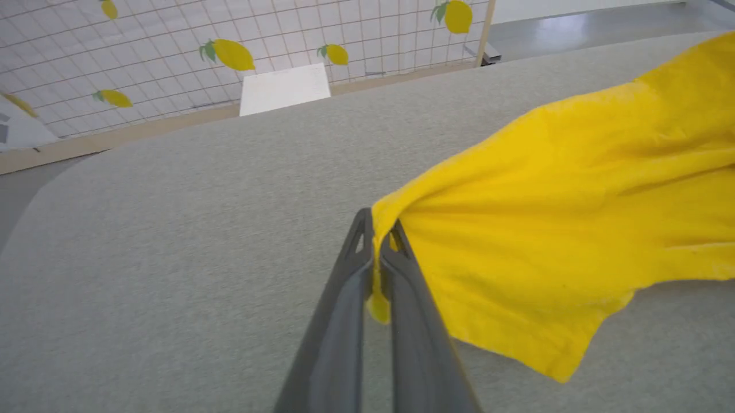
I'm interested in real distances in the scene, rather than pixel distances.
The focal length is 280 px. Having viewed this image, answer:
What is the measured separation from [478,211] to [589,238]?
0.069 m

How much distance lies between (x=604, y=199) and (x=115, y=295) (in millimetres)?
331

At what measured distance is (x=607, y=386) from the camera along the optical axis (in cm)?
13.7

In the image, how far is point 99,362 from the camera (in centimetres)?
16.8

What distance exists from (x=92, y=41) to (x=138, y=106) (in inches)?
7.04

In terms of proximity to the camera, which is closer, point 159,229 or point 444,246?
point 444,246

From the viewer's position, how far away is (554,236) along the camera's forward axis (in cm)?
15.7

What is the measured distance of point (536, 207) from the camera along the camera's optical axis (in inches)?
6.34

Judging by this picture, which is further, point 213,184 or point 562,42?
point 562,42

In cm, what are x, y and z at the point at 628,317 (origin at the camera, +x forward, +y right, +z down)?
(15.3, 15.3, 7.1)

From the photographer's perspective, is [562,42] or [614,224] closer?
[614,224]

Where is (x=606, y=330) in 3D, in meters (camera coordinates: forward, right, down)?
(0.150, 0.137, 0.076)

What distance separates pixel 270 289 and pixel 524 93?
0.296m

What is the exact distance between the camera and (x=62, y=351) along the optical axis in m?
0.175

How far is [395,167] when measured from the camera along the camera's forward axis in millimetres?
234

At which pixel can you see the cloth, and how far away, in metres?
(551, 229), 0.159 metres

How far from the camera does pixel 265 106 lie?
664mm

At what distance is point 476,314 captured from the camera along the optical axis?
139 millimetres
